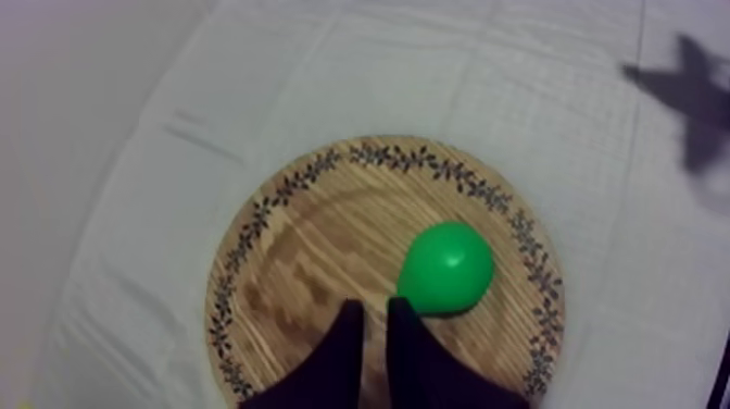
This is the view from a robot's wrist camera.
Q1. Tell me how far into the scene pixel column 550, row 209 sits, measured from the camera. Use a full sentence.
A1. The camera sees pixel column 550, row 209 at a depth of 34.8 centimeters.

Q2. What's the distance between pixel column 469, row 237 and pixel column 30, row 59? Use a full sentence.
A2. The segment joining pixel column 469, row 237 and pixel column 30, row 59 has a length of 46.5 centimeters.

Q3. Would you say pixel column 469, row 237 is behind pixel column 113, row 285, depth-wise, from the camera's view?
A3. no

Q4. In this photo, does pixel column 569, row 150 lie less than 20 centimeters from the point the shot was taken from?
A4. no

Q5. Please tell me the depth of pixel column 653, row 119 as seen from the camera. Use a full sentence.
A5. Pixel column 653, row 119 is at a depth of 33.6 centimeters.

Q6. If you stretched a string from pixel column 550, row 209 straight to pixel column 569, row 150, how long would it be? Use a full sentence.
A6. Going straight from pixel column 550, row 209 to pixel column 569, row 150 covers 6.1 centimeters.

Q7. How much distance lies between pixel column 402, row 201 and pixel column 113, row 285, point to point? Use a full sentence.
A7. The vector from pixel column 402, row 201 to pixel column 113, row 285 has a length of 38.7 centimeters.

